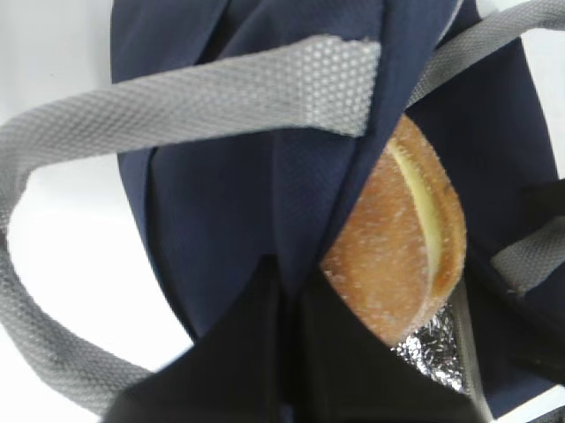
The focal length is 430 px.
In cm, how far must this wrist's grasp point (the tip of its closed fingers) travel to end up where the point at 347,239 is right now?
2.9

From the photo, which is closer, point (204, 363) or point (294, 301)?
point (204, 363)

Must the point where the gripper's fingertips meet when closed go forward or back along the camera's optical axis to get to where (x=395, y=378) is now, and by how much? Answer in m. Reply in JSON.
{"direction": "back", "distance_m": 0.056}

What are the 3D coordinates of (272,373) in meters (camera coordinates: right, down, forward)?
(-0.002, 0.026, 0.065)

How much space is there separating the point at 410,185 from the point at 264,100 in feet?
0.183

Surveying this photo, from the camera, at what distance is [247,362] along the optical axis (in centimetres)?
6.7

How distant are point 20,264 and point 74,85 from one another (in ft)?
0.364

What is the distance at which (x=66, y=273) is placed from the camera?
26.6cm

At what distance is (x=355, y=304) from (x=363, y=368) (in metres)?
0.062

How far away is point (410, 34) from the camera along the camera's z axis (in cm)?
9.8

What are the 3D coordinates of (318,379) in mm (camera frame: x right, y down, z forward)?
(5, 28, 67)

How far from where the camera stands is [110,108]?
99 millimetres

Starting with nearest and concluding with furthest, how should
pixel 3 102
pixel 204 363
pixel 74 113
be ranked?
1. pixel 204 363
2. pixel 74 113
3. pixel 3 102

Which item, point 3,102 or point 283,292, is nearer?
point 283,292

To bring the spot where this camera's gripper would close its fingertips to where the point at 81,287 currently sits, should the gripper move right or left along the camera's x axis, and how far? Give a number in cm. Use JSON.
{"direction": "left", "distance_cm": 12.6}

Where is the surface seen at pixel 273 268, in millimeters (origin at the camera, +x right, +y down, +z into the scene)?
(-2, 18, 109)

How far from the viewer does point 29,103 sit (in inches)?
9.83

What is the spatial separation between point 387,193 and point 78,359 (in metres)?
0.095

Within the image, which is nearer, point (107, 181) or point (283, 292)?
point (283, 292)

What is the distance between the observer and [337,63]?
9.6 centimetres

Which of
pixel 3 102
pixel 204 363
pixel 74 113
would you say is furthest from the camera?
pixel 3 102

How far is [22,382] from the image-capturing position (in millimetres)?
268

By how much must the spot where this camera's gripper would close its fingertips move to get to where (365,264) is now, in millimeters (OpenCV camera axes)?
(22, -15, 8)

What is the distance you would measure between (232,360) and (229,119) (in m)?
0.054

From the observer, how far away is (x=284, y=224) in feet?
0.363

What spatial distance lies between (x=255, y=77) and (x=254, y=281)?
1.83 inches

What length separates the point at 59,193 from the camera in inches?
10.25
